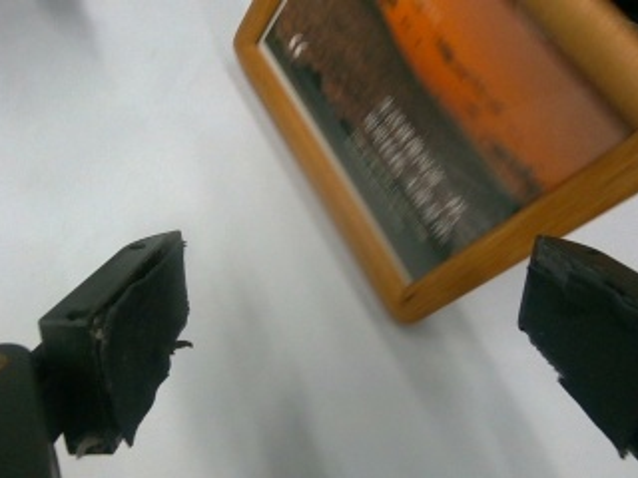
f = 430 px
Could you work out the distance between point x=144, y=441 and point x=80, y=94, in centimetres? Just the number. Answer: 16.0
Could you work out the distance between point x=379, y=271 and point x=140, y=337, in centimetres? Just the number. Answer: 12.1
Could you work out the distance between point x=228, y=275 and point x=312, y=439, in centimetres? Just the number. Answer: 7.3
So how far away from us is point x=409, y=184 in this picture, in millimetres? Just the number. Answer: 171
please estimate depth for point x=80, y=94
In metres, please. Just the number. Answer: 0.204
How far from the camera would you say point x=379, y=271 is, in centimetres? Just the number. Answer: 18.2
